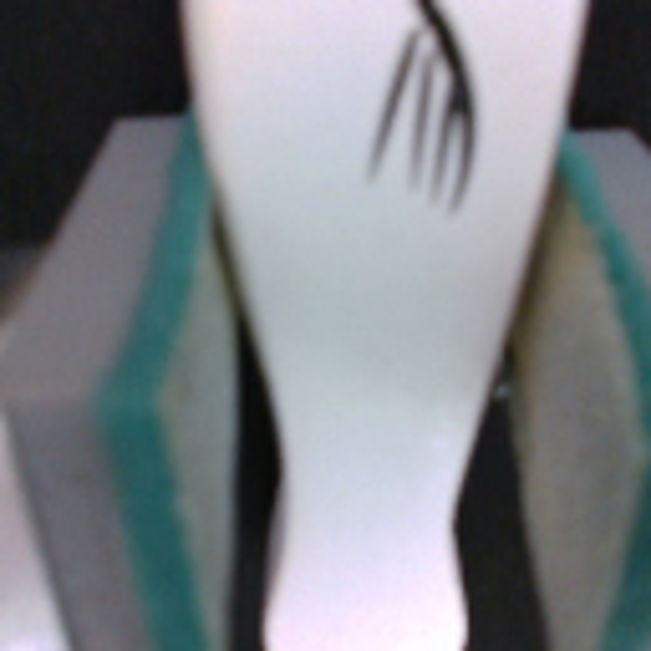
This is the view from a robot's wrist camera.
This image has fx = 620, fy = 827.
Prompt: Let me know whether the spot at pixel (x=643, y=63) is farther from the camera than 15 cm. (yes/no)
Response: No.

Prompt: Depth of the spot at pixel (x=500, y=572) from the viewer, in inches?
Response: Its depth is about 3.6 in.

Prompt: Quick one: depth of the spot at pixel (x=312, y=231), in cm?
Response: Estimated at 5.9 cm.

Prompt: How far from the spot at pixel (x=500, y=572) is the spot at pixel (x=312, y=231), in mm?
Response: Approximately 54 mm.

